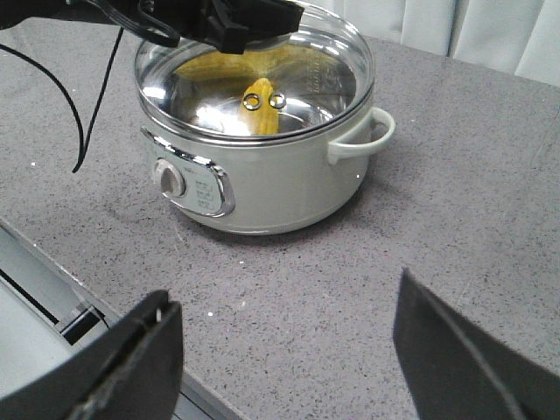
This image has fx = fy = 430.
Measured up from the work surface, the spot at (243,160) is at 12.0 cm.
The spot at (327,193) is 6.1 cm above the work surface.
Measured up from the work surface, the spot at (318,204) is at 5.1 cm.
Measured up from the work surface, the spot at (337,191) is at 5.5 cm.
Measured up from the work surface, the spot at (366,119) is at 12.0 cm.
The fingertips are 24.9 cm off the work surface.
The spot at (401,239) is 0.0 cm above the work surface.
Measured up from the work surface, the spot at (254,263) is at 0.0 cm.
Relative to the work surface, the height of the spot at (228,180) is 10.0 cm.
